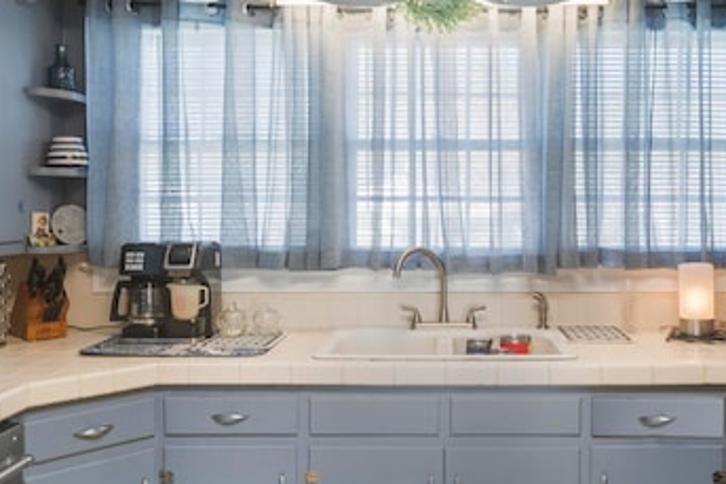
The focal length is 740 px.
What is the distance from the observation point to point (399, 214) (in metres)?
2.92

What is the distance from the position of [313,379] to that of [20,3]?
173cm

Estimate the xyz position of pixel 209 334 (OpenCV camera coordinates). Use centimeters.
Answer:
(-55, 34, 282)

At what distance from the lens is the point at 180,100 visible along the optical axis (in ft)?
9.78

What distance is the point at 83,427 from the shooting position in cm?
231

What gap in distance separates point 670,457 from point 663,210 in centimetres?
99

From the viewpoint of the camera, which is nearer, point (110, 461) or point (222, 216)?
point (110, 461)

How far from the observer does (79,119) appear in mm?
3115

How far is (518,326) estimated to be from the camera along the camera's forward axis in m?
2.89

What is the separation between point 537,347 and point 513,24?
1.24 m

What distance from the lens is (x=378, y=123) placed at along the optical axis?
9.50 feet

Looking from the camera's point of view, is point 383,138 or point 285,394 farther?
point 383,138

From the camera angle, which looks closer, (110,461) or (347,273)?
(110,461)

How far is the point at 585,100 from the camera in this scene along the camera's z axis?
2.77m

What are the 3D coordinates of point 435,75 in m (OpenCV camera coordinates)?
(0.29, -0.64, 2.85)

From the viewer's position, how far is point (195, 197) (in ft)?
9.82

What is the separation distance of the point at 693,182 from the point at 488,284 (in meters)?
0.89

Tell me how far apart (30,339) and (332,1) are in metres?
1.66

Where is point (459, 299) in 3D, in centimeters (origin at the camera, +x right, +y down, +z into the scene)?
(39, 23, 292)

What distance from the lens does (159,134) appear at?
9.86ft

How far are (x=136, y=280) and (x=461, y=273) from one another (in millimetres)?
1205
